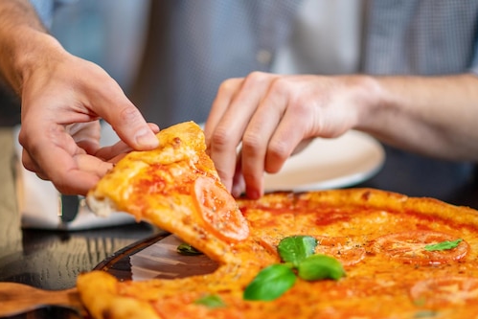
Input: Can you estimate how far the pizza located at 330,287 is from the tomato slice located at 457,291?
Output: 0.077 m
